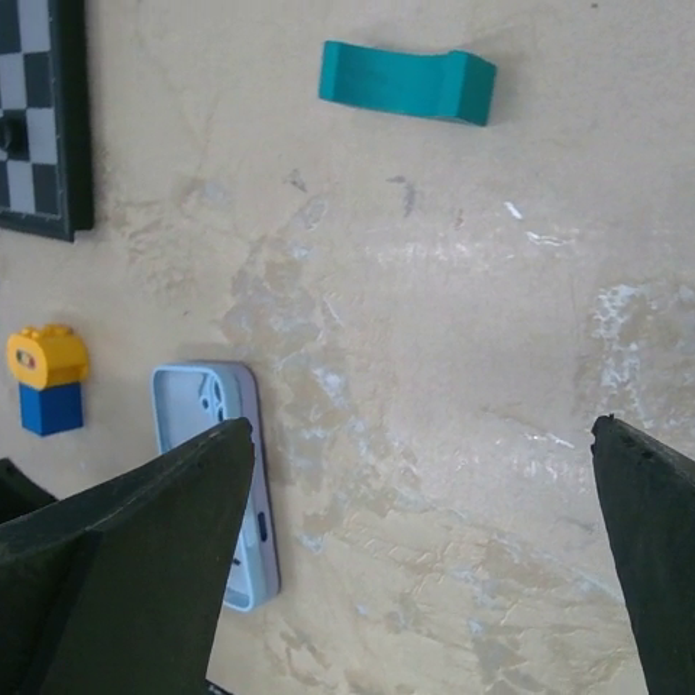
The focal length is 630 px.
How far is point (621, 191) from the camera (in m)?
0.235
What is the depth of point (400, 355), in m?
0.307
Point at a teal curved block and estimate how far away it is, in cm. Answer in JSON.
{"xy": [372, 78], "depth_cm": 27.3}
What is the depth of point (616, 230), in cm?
23.9
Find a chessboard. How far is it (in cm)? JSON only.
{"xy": [0, 68], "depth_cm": 44.0}
